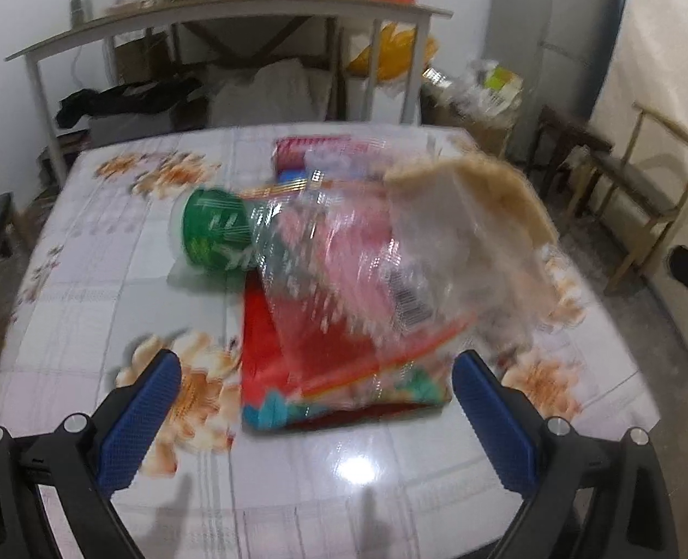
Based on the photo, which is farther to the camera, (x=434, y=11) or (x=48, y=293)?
(x=434, y=11)

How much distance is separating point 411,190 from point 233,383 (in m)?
0.175

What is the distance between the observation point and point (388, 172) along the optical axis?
0.225 metres

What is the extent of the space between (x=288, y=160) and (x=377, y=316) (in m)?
0.197

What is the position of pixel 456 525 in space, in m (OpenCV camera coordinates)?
(0.072, 0.149, 0.155)

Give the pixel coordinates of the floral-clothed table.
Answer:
(95, 310)

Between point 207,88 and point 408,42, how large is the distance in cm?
106.4

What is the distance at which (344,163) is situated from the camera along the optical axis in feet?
0.792

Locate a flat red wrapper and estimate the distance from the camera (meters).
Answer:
(269,348), 0.221 meters

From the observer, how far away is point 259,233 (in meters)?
0.203

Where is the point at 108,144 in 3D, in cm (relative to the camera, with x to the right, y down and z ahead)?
(-75.6, -43.5, 82.3)

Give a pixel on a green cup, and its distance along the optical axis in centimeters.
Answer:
[215,236], 23.7 centimeters

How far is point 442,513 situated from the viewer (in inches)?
6.31

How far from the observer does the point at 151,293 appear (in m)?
0.248

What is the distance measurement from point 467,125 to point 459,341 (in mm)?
1358

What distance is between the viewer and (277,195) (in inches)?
8.37

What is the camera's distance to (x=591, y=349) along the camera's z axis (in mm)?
237

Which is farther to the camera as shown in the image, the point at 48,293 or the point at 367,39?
the point at 367,39

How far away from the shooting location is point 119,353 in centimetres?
20.6

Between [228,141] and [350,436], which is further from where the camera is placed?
[228,141]

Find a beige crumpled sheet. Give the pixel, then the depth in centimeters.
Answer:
(482, 190), 21.3 centimeters
